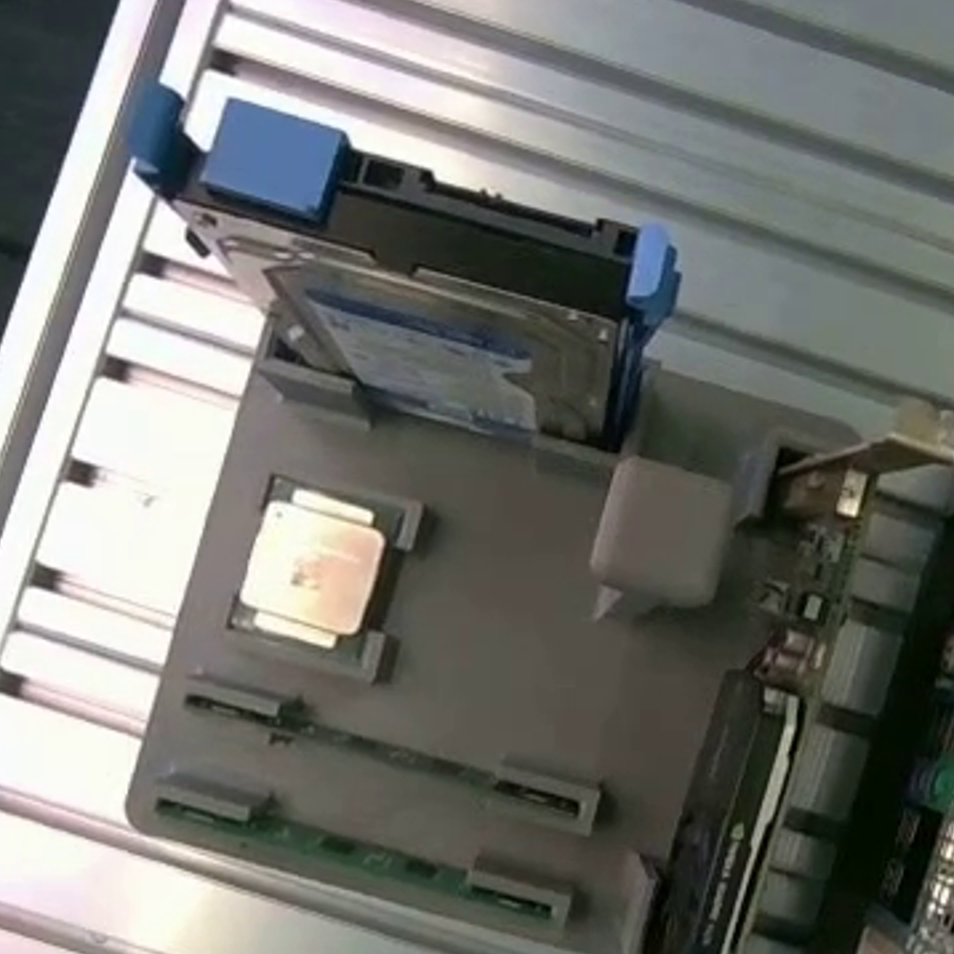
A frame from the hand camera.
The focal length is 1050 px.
Quick one: depth of the processor chip seen at (315,563)? Round it. Tell me briefly. Answer: Somewhere near 36 cm.
Is the breadth of the processor chip seen at (315,563) smaller than 3 cm? (Y/N) Answer: N
